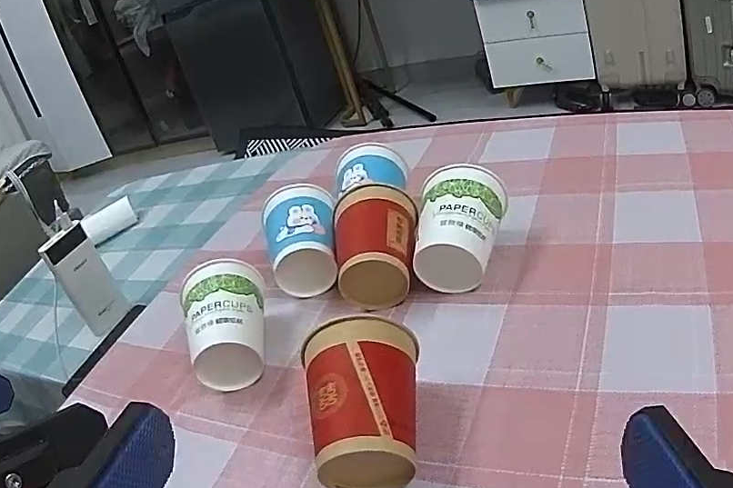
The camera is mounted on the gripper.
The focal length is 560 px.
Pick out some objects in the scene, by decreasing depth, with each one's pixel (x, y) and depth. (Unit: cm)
1. white drawer cabinet: [563, 58]; 165.7 cm
2. blue paper cup: [374, 164]; 51.4 cm
3. blue paper cup: [297, 220]; 46.9 cm
4. red paper cup: [375, 225]; 42.9 cm
5. white green paper cup: [463, 208]; 41.5 cm
6. white green paper cup: [222, 300]; 39.8 cm

